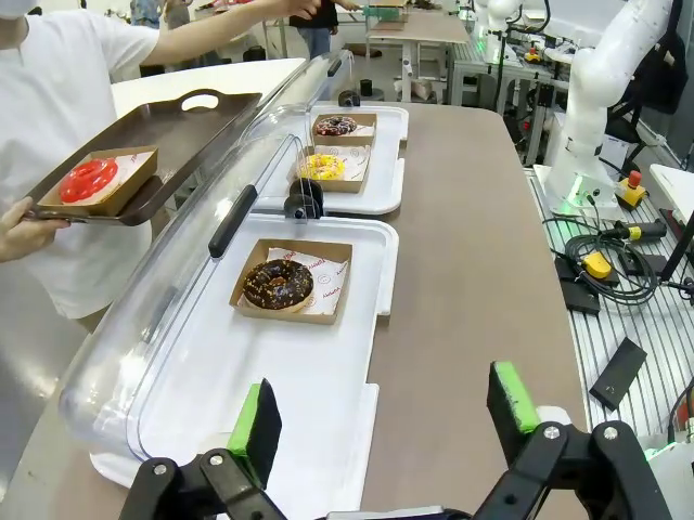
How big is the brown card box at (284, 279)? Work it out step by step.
True size ≈ 14.9 cm
Edges: (240, 275), (348, 285)
Size in the image = √((348 - 240)² + (285 - 275)²) = 108 px
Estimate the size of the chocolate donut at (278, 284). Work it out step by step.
True size ≈ 9.4 cm
Edges: (244, 280), (313, 288)
Size in the image = √((313 - 244)² + (288 - 280)²) = 69 px
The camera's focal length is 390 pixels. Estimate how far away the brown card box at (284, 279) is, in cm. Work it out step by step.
Depth = focal length × true size / size in the image = 390 × 14.9 / 108 = 53.8 cm
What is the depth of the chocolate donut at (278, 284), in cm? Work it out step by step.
Depth = focal length × true size / size in the image = 390 × 9.4 / 69 = 53.1 cm
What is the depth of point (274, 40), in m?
3.446
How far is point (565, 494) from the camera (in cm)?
31.7
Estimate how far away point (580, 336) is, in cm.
62.4
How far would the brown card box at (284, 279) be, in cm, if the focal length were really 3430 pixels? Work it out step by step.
Depth = focal length × true size / size in the image = 3430 × 14.9 / 108 = 473.2 cm
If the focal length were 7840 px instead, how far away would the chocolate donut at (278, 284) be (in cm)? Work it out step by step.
Depth = focal length × true size / size in the image = 7840 × 9.4 / 69 = 1068.1 cm
